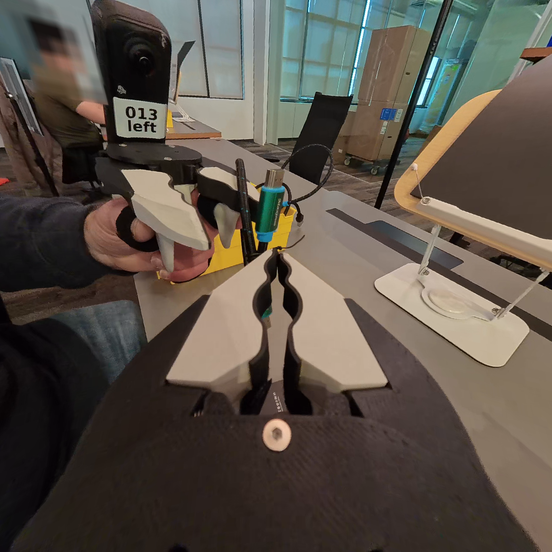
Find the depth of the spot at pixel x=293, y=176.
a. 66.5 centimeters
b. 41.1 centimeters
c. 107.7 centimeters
c

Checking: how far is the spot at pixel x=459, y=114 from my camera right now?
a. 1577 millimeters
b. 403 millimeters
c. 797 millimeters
b

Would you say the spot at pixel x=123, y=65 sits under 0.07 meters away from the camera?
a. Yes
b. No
b

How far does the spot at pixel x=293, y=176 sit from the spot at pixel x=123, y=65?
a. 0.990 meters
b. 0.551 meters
a

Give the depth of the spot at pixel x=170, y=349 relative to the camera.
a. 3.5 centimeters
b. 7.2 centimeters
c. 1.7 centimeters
b

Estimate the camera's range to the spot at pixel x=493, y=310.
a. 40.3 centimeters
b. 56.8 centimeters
a

